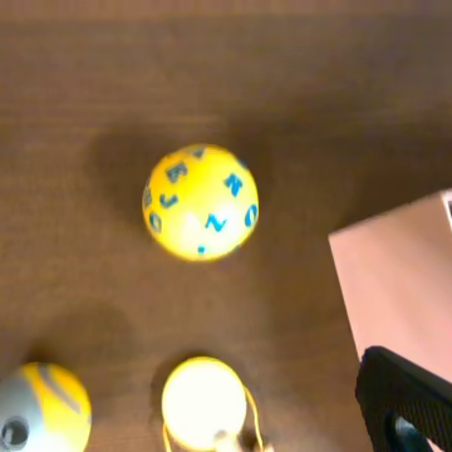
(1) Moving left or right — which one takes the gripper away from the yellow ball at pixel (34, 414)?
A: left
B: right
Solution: B
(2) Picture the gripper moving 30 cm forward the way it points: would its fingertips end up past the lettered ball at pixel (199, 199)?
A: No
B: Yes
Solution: B
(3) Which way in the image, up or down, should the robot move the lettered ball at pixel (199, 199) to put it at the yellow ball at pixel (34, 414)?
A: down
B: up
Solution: A
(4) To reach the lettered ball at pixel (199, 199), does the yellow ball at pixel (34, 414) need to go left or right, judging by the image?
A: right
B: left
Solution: A
